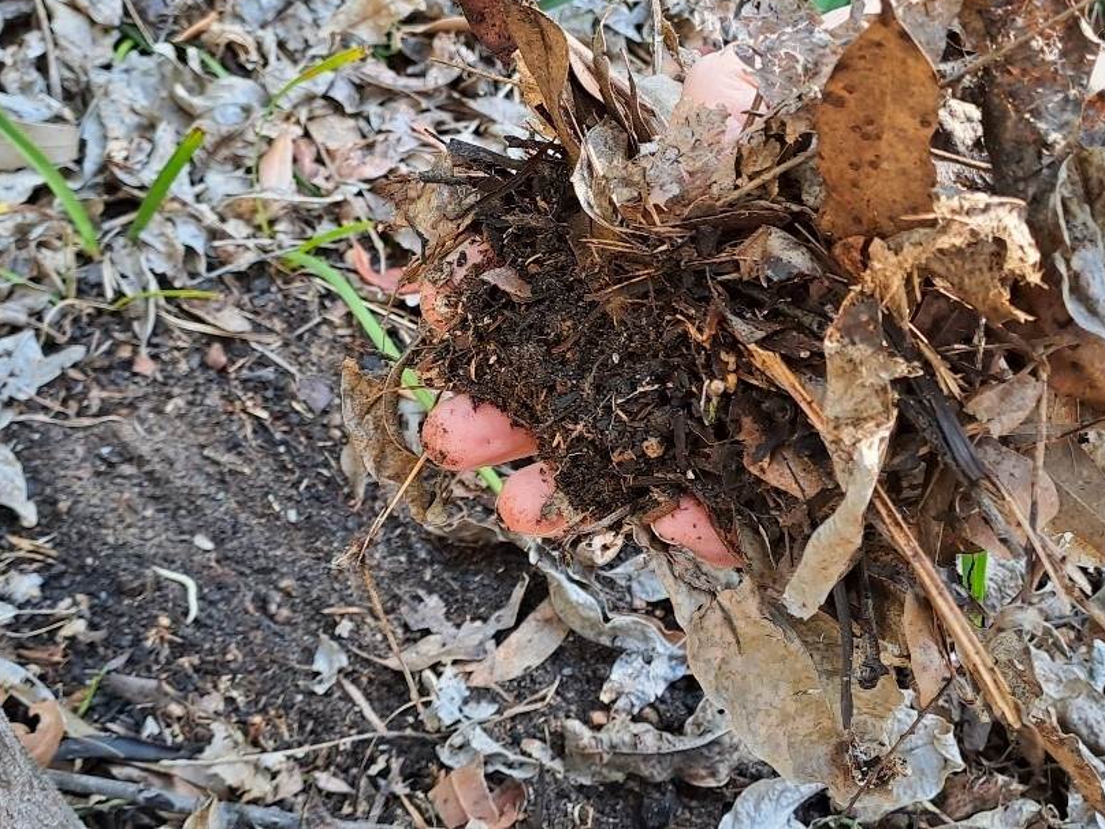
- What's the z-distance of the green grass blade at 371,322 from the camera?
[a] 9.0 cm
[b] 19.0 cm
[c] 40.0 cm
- [c]
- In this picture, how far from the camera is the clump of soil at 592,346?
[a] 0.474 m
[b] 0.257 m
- [b]
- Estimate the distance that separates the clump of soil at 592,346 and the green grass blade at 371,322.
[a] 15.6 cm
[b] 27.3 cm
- [a]
